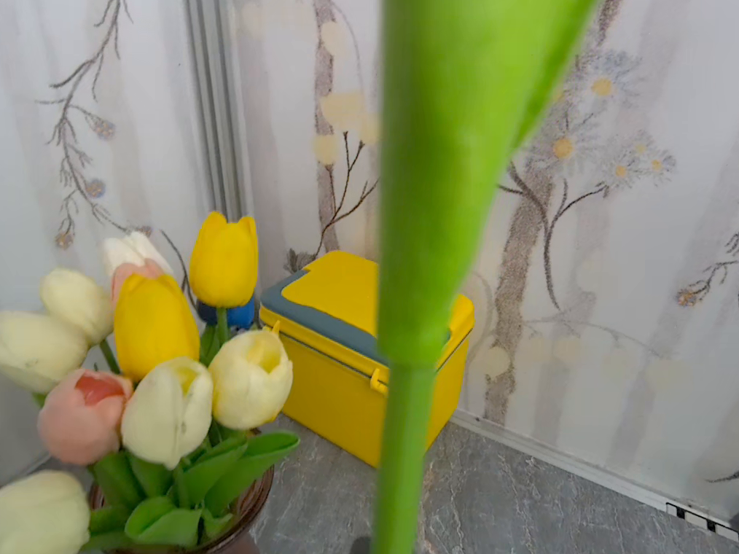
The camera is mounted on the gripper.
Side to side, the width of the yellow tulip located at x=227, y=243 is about 3 centimeters.
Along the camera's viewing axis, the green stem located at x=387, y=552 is 6 centimeters out.
